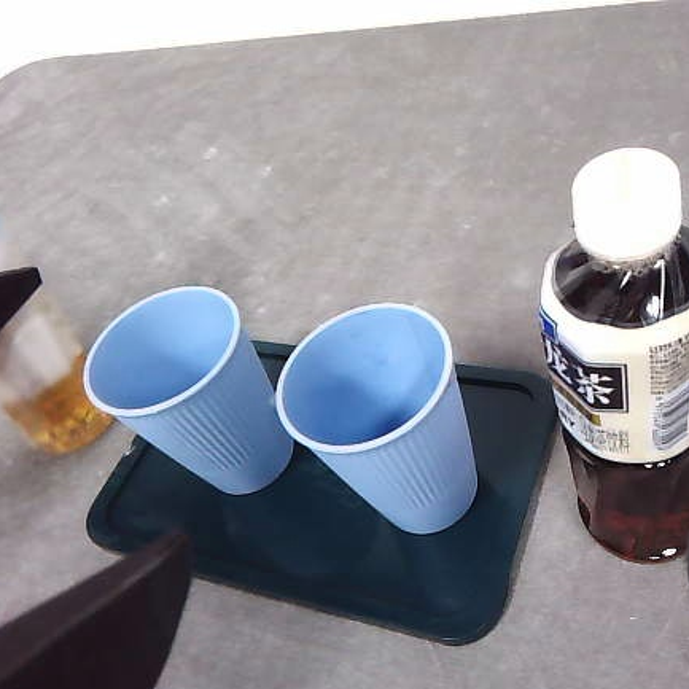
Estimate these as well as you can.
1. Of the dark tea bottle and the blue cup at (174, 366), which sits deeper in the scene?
the blue cup
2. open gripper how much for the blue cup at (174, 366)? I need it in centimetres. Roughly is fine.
8 cm
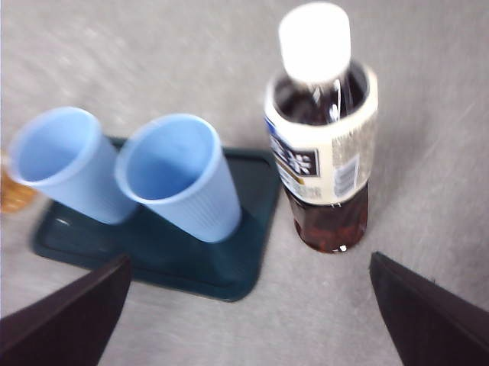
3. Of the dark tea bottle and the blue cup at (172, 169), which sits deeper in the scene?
the blue cup
